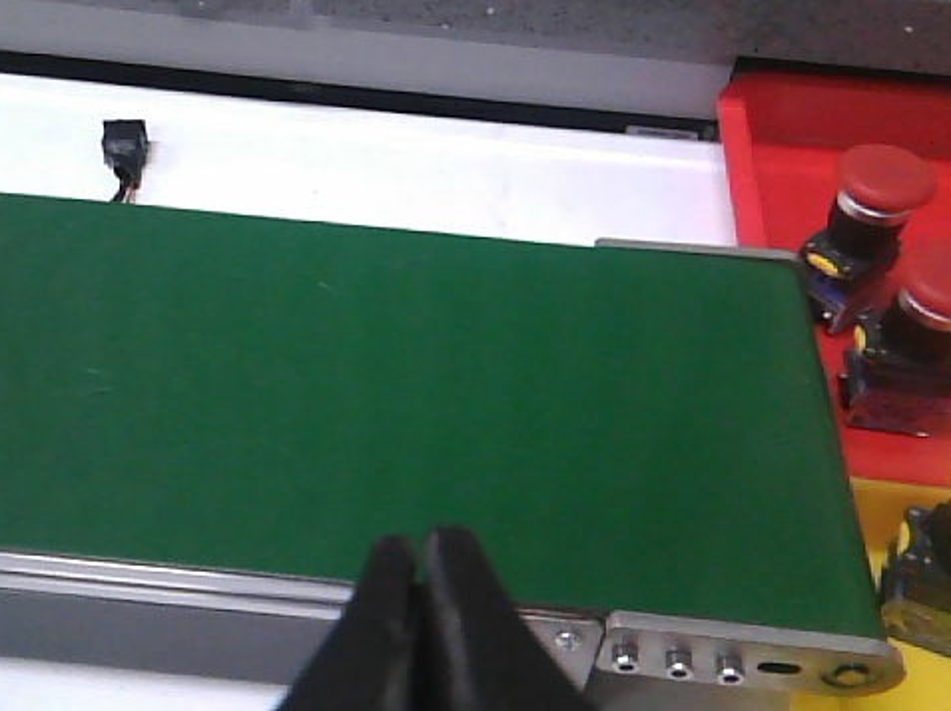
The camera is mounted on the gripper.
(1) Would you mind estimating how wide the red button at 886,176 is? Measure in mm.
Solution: Roughly 35 millimeters.
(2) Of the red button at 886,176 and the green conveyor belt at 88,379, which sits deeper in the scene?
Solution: That's the red button.
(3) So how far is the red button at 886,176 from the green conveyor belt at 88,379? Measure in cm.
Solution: Best guess: 30.7 centimeters.
